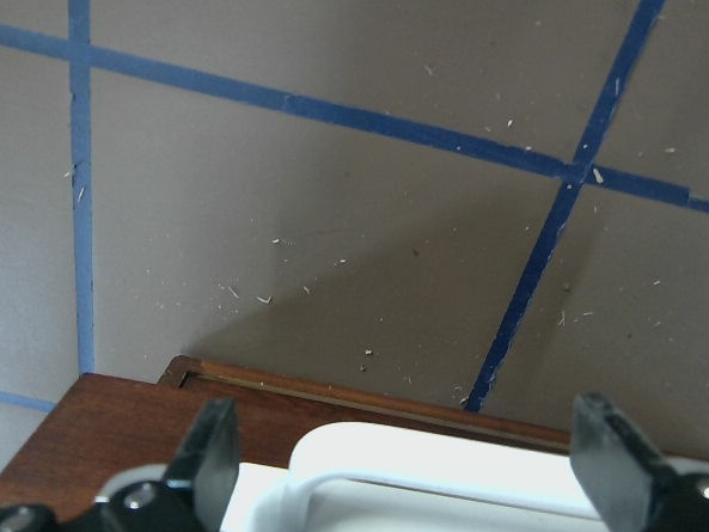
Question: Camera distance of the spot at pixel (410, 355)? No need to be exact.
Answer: 0.32 meters.

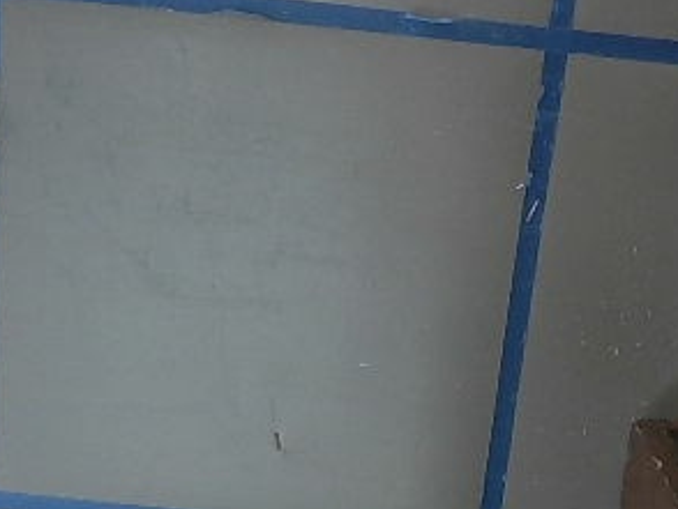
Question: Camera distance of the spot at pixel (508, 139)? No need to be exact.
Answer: 0.46 meters.

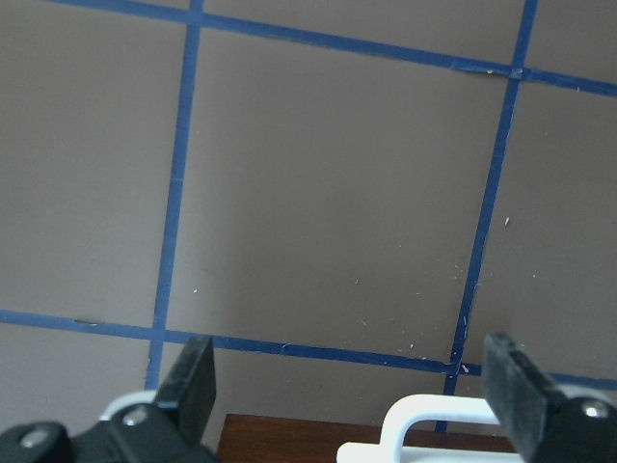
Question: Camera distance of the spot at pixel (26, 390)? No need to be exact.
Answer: 0.35 meters.

